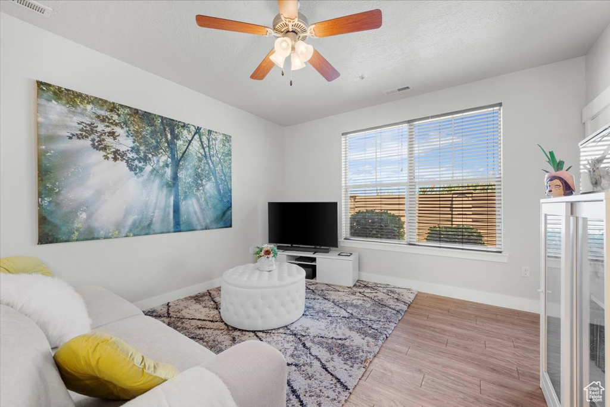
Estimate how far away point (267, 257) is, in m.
2.633
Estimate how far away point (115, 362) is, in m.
0.753
